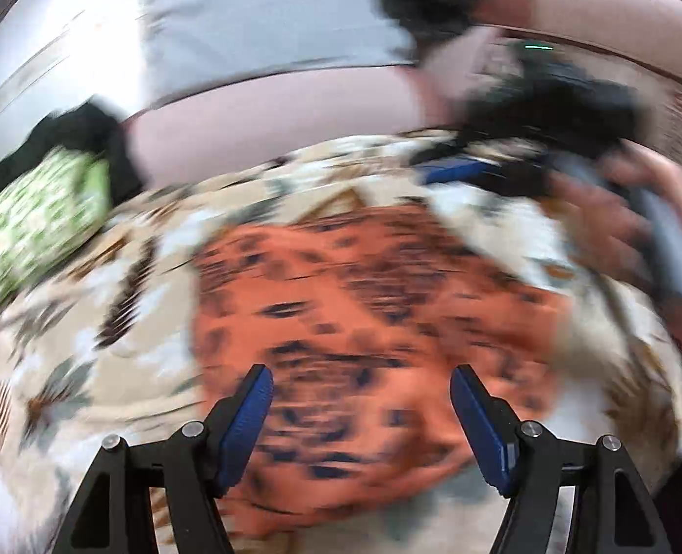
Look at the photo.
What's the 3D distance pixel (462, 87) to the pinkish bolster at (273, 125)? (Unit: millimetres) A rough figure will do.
That's roughly 485 millimeters.
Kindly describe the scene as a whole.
An orange cloth with dark markings is spread on a cream-coloured covering with a leaf-like pattern, and a pinkish bolster lies behind it. A green and white patterned item and something black are at the left, while a blurred hand holds a dark device at the right. Two black gripper jaws with blue pads extend into view from the bottom.
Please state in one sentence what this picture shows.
The picture shows an orange cloth with a dark pattern lying on a patterned bedspread, with gripper jaws in the foreground and a hand holding a dark device at the right.
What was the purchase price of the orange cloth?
The photo cannot show its price.
